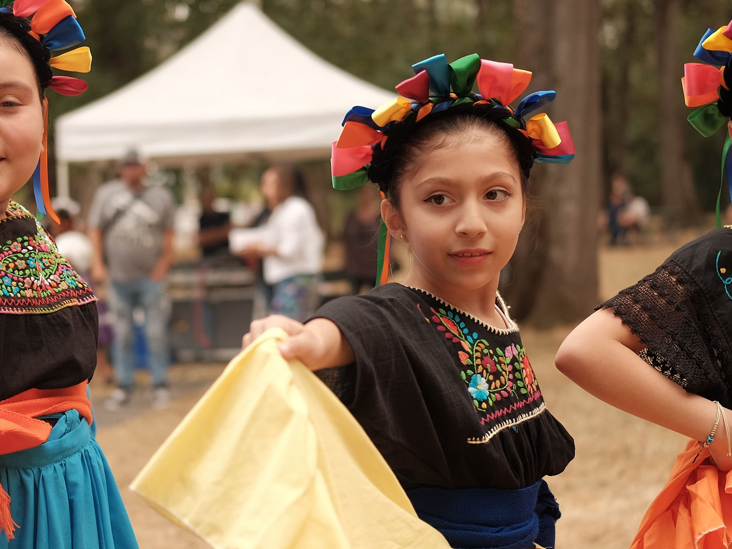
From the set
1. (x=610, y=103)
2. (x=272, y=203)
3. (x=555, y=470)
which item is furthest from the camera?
(x=610, y=103)

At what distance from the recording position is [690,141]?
31098mm

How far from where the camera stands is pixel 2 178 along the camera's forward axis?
1.86 meters

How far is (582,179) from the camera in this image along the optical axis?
1045 centimetres

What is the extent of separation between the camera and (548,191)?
10461 millimetres

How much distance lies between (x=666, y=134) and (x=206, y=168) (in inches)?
627

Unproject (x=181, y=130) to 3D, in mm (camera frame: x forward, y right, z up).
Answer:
(9145, -1598, 1250)

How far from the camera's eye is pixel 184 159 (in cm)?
1067

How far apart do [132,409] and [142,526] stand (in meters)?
2.82

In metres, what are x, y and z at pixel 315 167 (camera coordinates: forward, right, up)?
(21.34, -1.01, 2.14)

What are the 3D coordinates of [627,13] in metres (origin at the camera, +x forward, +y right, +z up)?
(26.20, 6.10, 6.16)

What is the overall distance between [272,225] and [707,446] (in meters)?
6.28

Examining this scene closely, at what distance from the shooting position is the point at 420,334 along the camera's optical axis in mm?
1715

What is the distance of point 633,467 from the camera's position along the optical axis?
18.1ft

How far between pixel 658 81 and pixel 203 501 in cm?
2696

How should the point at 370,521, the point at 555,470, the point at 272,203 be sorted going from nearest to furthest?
the point at 370,521 < the point at 555,470 < the point at 272,203

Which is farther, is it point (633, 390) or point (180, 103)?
point (180, 103)

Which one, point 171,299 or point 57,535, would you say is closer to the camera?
point 57,535

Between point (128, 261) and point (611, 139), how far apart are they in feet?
81.3

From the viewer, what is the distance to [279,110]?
9.23 meters

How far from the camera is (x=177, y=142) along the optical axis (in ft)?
30.1

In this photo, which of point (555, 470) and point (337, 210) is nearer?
point (555, 470)

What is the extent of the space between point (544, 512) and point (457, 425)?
1.32ft
